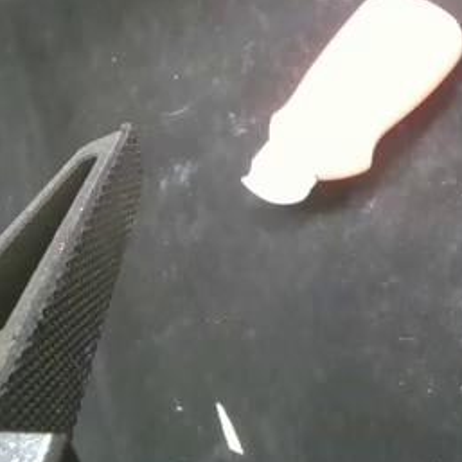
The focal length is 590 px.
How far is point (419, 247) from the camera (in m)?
0.24
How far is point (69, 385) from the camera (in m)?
0.09
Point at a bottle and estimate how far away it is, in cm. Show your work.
Position in the image: (365, 87)
Edges: (267, 201), (433, 5)
Size in pixels = √((433 − 267)² + (201 − 5)²) = 257 px
Physical size ≈ 11.8 cm
Depth = focal length × physical size / size in pixels = 590 × 11.8 / 257 = 27.1 cm
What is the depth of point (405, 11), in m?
0.27
